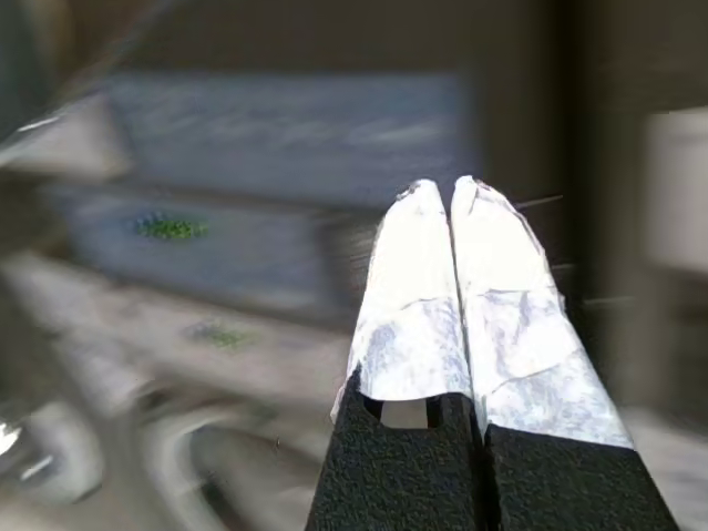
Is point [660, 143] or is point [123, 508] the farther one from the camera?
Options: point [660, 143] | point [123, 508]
point [123, 508]
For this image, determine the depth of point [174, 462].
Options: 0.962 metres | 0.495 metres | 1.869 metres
0.962 metres
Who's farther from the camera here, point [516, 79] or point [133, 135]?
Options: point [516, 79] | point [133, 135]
point [133, 135]
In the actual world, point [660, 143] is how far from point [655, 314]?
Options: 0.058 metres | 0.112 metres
0.112 metres
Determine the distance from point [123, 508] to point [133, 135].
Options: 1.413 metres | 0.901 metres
0.901 metres
